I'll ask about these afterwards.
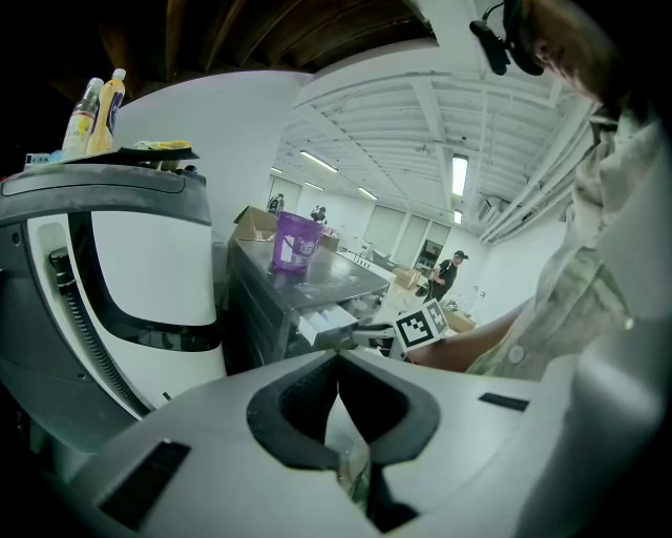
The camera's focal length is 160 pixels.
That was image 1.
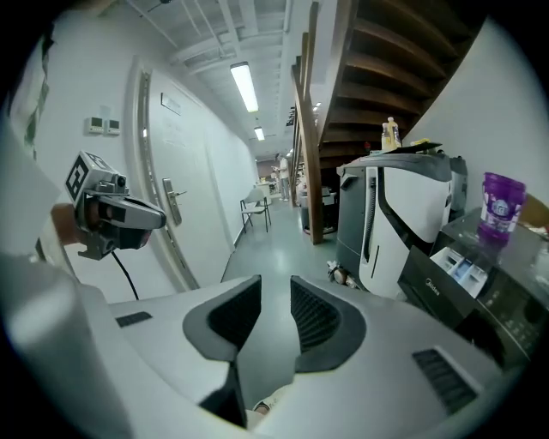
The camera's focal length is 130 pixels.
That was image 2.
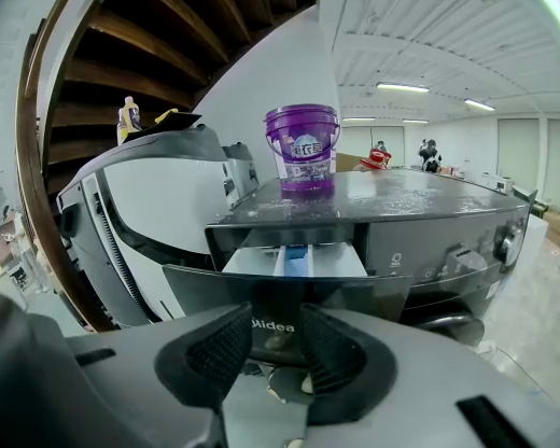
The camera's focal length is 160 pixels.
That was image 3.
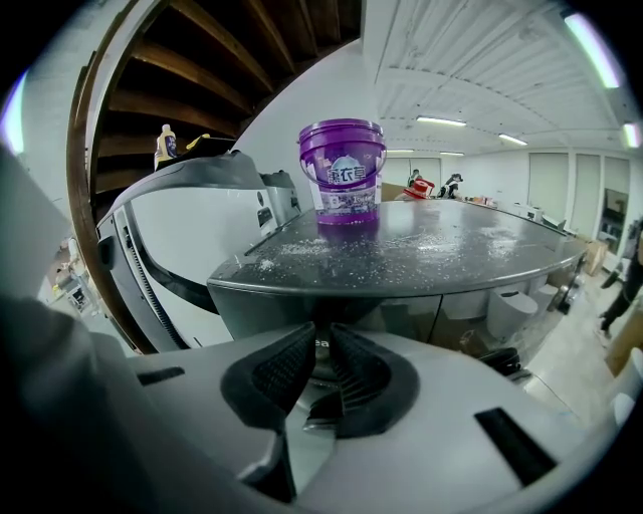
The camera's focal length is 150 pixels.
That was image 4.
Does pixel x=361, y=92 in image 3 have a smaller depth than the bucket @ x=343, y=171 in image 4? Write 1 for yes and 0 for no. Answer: 0
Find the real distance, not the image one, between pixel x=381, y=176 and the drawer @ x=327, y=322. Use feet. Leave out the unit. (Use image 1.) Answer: 13.7
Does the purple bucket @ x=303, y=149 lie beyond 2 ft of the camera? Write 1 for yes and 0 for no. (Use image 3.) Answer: 0
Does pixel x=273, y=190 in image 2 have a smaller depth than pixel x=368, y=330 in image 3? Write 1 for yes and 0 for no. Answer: 0
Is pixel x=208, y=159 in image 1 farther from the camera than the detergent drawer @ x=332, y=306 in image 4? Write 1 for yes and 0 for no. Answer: 1
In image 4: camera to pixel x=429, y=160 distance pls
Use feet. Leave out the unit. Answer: 14.2
